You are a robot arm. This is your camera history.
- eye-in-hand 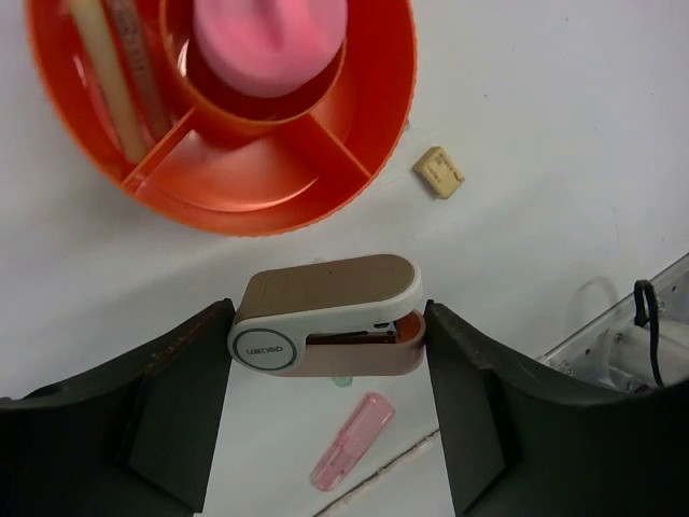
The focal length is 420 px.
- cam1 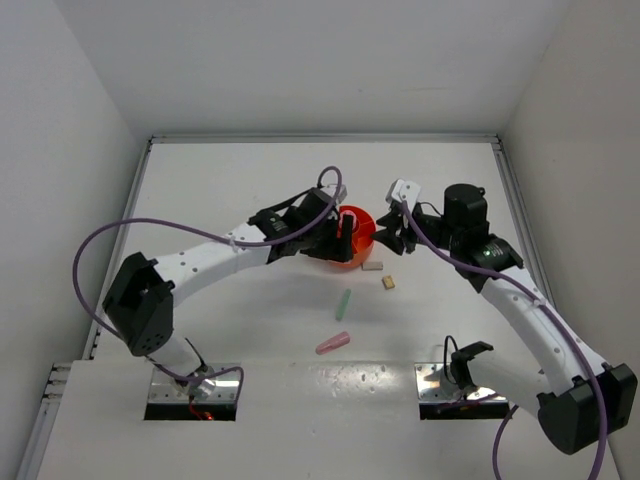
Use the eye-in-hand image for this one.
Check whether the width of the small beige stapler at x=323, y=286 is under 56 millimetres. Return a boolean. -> True
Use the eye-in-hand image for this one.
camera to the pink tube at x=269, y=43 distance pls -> Approximately 111 millimetres.
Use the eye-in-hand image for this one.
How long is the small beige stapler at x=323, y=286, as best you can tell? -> I make the small beige stapler at x=323, y=286 about 59 millimetres.
